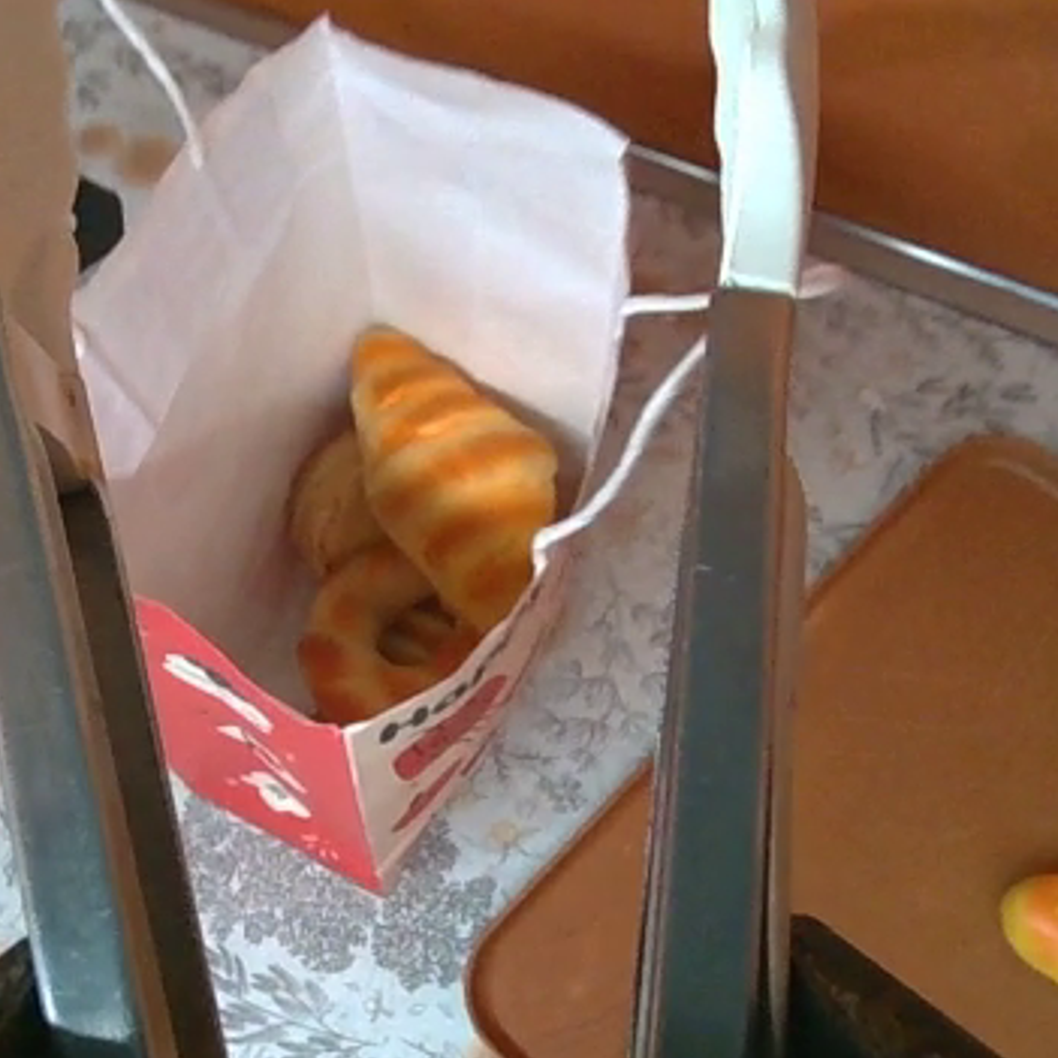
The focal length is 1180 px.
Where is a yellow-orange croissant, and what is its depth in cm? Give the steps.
Position in the image: (459, 477)
Endpoints: (389, 532), (492, 402)
Size in pixels = sqrt((492 - 389)**2 + (532 - 402)**2) = 166 px
True size ~ 6.7 cm
Depth = focal length * true size / size in pixels = 1180 * 6.7 / 166 = 47.6 cm
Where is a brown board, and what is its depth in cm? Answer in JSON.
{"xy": [1008, 592], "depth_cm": 53.9}
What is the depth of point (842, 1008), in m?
0.074
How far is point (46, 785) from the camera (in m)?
0.081
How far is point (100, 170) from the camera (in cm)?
72.2
